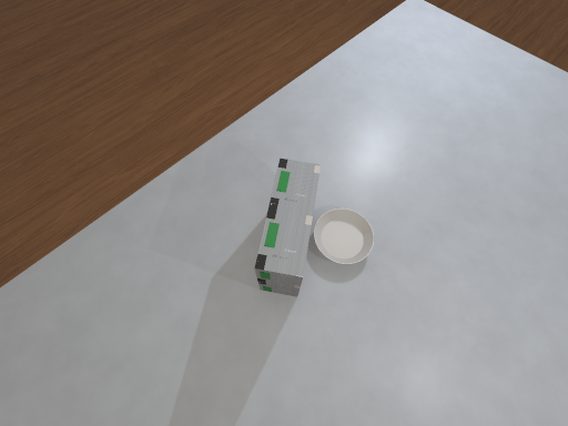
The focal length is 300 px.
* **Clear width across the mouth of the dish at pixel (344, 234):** 11.4 cm
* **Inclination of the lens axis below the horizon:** 64 degrees
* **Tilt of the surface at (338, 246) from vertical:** 90 degrees
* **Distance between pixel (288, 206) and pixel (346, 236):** 18.5 cm
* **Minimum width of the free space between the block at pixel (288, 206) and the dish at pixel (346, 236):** 1.1 cm
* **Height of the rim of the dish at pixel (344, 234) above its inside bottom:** 1.9 cm
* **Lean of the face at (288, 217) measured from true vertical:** 90 degrees
